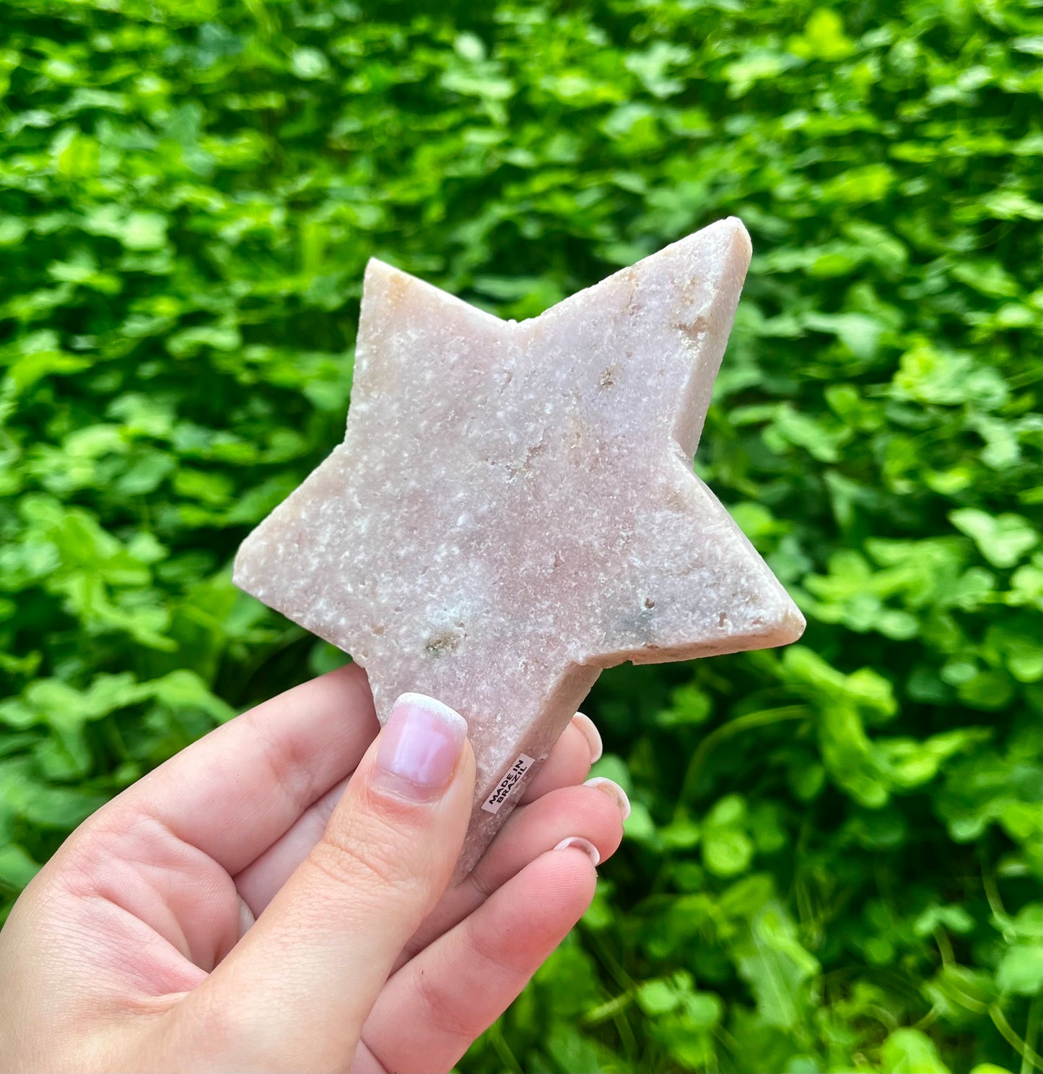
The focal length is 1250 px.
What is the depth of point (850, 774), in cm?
23.4
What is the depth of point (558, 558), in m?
0.188
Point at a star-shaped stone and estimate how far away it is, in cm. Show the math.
Position in the image: (525, 504)
Endpoints: (369, 676), (745, 230)
Size in pixels = sqrt((745 - 369)**2 + (676 - 230)**2) = 583 px
Physical size ~ 8.9 cm
Distance = focal length * physical size / size in pixels = 1250 * 8.9 / 583 = 19.1 cm
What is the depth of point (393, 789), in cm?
17.0
